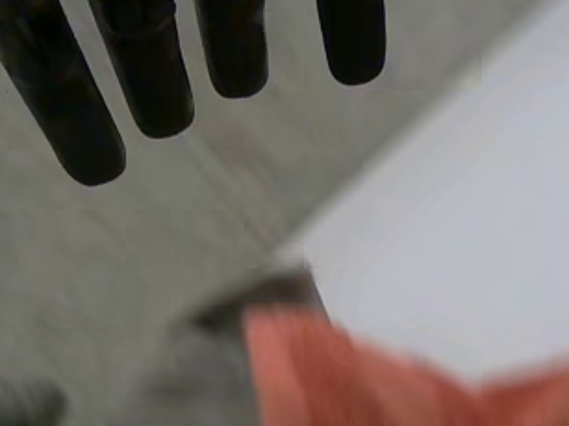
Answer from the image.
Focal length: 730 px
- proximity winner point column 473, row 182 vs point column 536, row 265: point column 536, row 265
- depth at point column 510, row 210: 479 mm
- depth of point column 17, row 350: 647 mm
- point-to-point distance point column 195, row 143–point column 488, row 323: 396 mm
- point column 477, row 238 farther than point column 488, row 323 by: 91 mm
